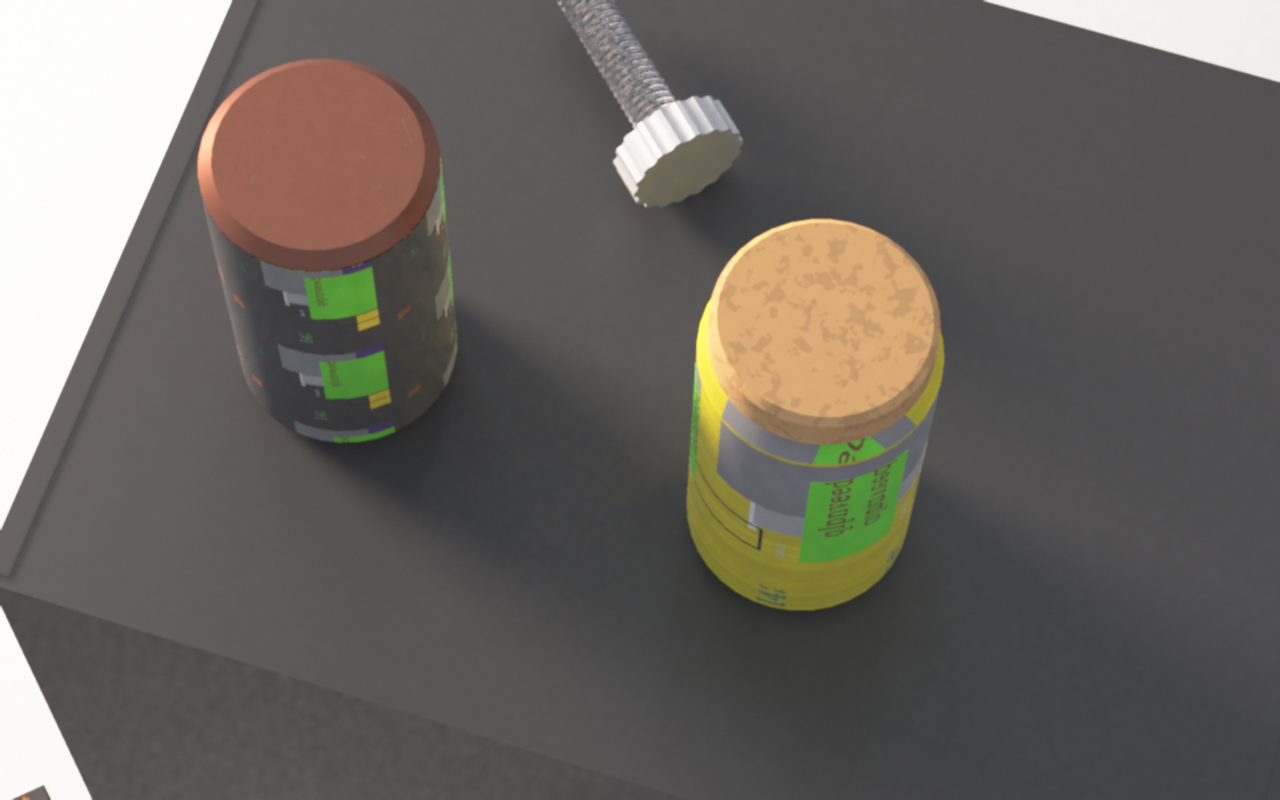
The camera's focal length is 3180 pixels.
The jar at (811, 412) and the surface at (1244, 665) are 7 inches apart.
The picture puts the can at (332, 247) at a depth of 34 inches.
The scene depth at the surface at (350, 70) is 34 inches.
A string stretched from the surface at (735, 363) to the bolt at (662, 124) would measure 6 inches.
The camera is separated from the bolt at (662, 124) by 38 inches.
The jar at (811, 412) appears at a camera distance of 32 inches.
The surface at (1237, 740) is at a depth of 36 inches.
